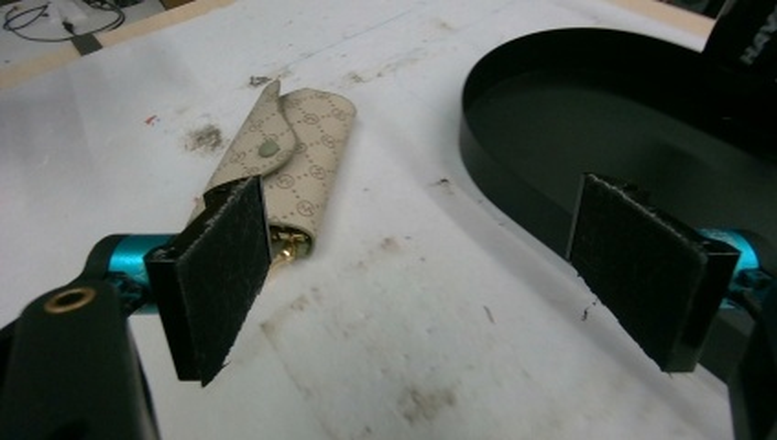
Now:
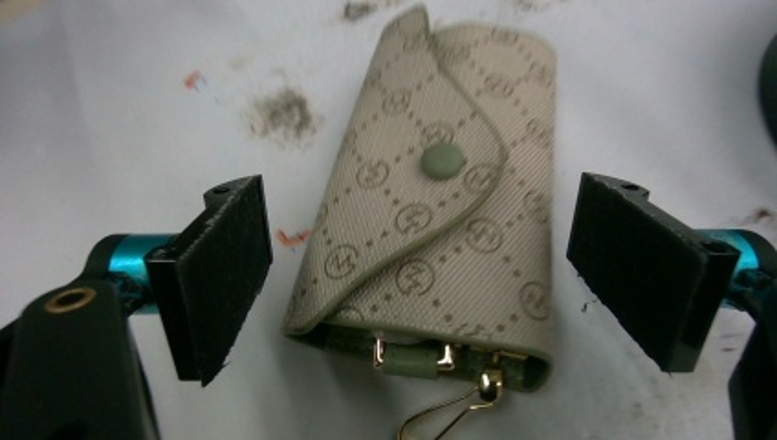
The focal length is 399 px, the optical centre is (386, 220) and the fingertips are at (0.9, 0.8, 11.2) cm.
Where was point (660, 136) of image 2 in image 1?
[407, 147]
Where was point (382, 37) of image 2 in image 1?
[260, 95]
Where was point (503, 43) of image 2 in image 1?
[320, 98]
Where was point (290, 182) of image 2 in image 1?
[205, 173]
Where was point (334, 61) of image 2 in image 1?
[240, 109]
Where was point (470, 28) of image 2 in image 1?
[304, 91]
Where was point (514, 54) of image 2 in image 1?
[324, 104]
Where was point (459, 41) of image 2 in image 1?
[296, 97]
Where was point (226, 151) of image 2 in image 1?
[168, 159]
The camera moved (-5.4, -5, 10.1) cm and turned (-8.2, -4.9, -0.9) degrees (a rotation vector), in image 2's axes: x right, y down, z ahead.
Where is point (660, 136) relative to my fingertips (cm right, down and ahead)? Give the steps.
Same point in image 1: (407, 147)
Lens distortion: small
With the camera's turn undone = (407, 147) rotated by (8.2, 4.9, 0.9) degrees = (445, 86)
Parallax in x = 445 − 660 = -215 px
Pixels from centre = 445 − 386 = 59 px
Depth = (focal length × move right − pixels from centre × move ahead) / parallax = (399 × (-5.4) − 59 × 10.1) / (-215) = (-2154.6 − 595.9) / (-215) = -2750.5 / (-215) = 12.8 cm
Right of the camera = (x − centre x) × depth / focal length = (660 − 386) × 12.8 / 399 = 8.8 cm
Down from the camera = (y − centre y) × depth / focal length = (136 − 220) × 12.8 / 399 = -2.7 cm
From the fingertips = (right, down, depth) − fingertips = (8.8, -2.7, 12.8) − (0.9, 0.8, 11.2) = (7.9, -3.5, 1.6) cm
Between the fingers? no
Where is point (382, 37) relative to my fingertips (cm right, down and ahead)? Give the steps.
Same point in image 1: (260, 95)
Lens distortion: small
With the camera's turn undone = (260, 95) rotated by (8.2, 4.9, 0.9) degrees = (293, 31)
Parallax in x = 293 − 382 = -89 px
Pixels from centre = 293 − 386 = -93 px
Depth = (focal length × move right − pixels from centre × move ahead) / parallax = (399 × (-5.4) − (-93) × 10.1) / (-89) = (-2154.6 − (-939.3)) / (-89) = -1215.3 / (-89) = 13.7 cm
Right of the camera = (x − centre x) × depth / focal length = (382 − 386) × 13.7 / 399 = -0.1 cm
Down from the camera = (y − centre y) × depth / focal length = (37 − 220) × 13.7 / 399 = -6.3 cm
From the fingertips = (right, down, depth) − fingertips = (-0.1, -6.3, 13.7) − (0.9, 0.8, 11.2) = (-1.0, -7.1, 2.5) cm
Between the fingers? no
